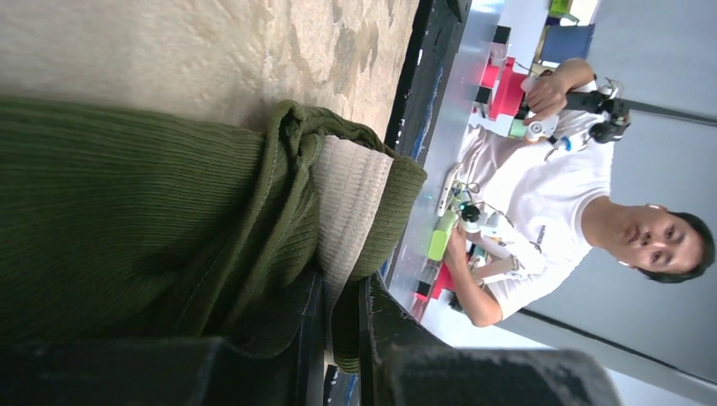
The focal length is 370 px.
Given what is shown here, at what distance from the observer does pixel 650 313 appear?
256.7cm

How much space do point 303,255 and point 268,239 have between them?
1.7 cm

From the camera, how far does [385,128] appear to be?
8.84 inches

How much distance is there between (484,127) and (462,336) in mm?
1776

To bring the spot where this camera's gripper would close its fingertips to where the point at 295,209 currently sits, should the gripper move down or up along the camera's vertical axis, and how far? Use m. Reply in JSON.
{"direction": "up", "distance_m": 0.023}

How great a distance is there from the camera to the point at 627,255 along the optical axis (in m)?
0.952

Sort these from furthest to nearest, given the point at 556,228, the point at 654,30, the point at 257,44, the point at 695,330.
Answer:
the point at 695,330, the point at 654,30, the point at 556,228, the point at 257,44

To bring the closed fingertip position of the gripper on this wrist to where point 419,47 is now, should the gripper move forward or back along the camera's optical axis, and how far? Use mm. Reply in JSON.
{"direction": "forward", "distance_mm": 89}

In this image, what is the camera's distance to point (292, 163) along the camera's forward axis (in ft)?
0.330

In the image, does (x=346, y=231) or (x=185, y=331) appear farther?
(x=346, y=231)

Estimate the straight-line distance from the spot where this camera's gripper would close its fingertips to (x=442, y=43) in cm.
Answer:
21.4

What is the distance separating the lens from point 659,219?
91.0 centimetres

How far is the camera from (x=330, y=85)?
13.7 cm

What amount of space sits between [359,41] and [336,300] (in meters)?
0.107

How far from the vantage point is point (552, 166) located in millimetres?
1092

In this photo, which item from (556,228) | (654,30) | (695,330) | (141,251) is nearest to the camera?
(141,251)

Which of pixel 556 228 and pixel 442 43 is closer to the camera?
pixel 442 43

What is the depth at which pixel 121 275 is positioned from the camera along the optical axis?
6.6 cm

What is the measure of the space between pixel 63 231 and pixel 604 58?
2978mm

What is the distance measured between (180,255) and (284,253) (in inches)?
1.17

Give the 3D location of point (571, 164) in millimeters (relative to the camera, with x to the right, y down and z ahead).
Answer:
(613, -118, 1068)

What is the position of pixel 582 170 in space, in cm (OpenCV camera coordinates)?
(64.2, -10.0, 105.7)

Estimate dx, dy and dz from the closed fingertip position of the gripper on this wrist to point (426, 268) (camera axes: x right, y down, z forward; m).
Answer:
(0.156, 0.126, 0.709)

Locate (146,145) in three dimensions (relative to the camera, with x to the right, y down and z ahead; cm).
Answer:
(-3.7, -1.0, 6.3)

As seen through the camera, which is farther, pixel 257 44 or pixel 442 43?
pixel 442 43

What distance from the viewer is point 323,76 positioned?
0.426ft

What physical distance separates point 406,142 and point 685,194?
2.932 metres
